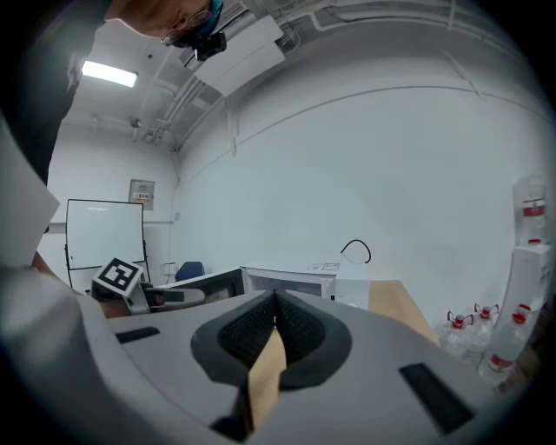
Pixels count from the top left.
1. Please tell me the depth of the point at (176, 203) as seen from the camera. In centimeters, please. Leave out the unit.
200
2. depth from camera for the point at (295, 215)
In centimeters, please. Leave out the unit.
94
3. Which is nearer to the camera, would you say: the point at (232, 156) or the point at (202, 220)?
point at (232, 156)
4. How far back from the lens is the point at (337, 183) (centimeters)? Leave out the unit.
80
5. how far apart the point at (295, 215) and the point at (161, 225)
In centimeters, please. Leave out the unit.
229
